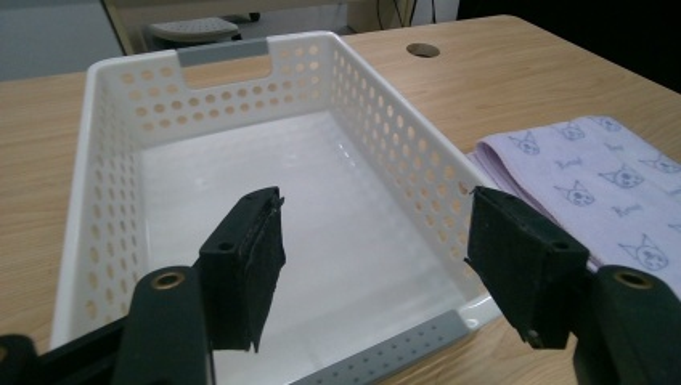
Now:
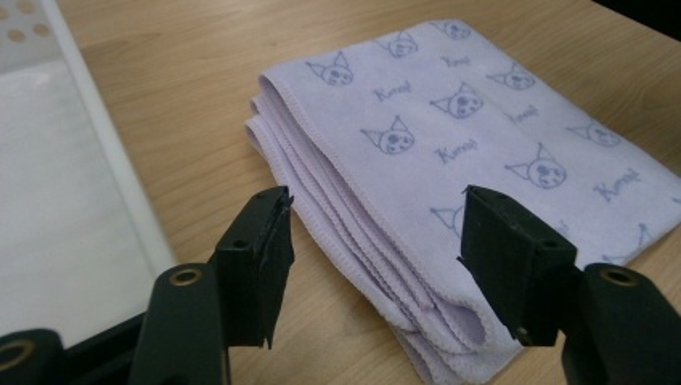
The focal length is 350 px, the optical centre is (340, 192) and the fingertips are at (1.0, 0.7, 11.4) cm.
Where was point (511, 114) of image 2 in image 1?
[665, 190]
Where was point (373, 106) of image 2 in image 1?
[557, 171]
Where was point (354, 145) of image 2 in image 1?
[552, 195]
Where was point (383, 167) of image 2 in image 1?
[575, 213]
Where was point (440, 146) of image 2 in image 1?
[615, 205]
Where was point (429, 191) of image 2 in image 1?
[614, 233]
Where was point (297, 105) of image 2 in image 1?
[511, 164]
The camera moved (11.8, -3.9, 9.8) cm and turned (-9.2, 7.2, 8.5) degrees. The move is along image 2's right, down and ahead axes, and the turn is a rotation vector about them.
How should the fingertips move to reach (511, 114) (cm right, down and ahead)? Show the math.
In image 1: (665, 190)
Lens distortion: small
With the camera's turn undone = (665, 190) rotated by (9.2, -7.2, -8.5) degrees = (590, 95)
Disparity in x = 590 − 511 = 79 px
Pixels from centre = 590 − 340 = 250 px
Depth = (focal length × move right − pixels from centre × move ahead) / disparity = (350 × 11.8 − 250 × 9.8) / 79 = (4130 − 2450) / 79 = 1680 / 79 = 21.3 cm
Right of the camera = (x − centre x) × depth / focal length = (511 − 340) × 21.3 / 350 = 10.4 cm
Down from the camera = (y − centre y) × depth / focal length = (114 − 192) × 21.3 / 350 = -4.7 cm
Offset = (right, down, depth) − fingertips = (10.4, -4.7, 21.3) − (1.0, 0.7, 11.4) = (9.4, -5.4, 9.9) cm
If I closed now, would that point be between the fingertips? no
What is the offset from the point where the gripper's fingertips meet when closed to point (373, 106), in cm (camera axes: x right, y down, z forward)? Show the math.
In image 1: (557, 171)
Lens distortion: small
With the camera's turn undone = (557, 171) rotated by (9.2, -7.2, -8.5) degrees = (496, 89)
Disparity in x = 496 − 373 = 123 px
Pixels from centre = 496 − 340 = 156 px
Depth = (focal length × move right − pixels from centre × move ahead) / disparity = (350 × 11.8 − 156 × 9.8) / 123 = (4130 − 1528.8) / 123 = 2601.2 / 123 = 21.1 cm
Right of the camera = (x − centre x) × depth / focal length = (373 − 340) × 21.1 / 350 = 2.0 cm
Down from the camera = (y − centre y) × depth / focal length = (106 − 192) × 21.1 / 350 = -5.2 cm
Offset = (right, down, depth) − fingertips = (2.0, -5.2, 21.1) − (1.0, 0.7, 11.4) = (1.0, -5.9, 9.7) cm
If I closed now, would that point be between the fingertips? no
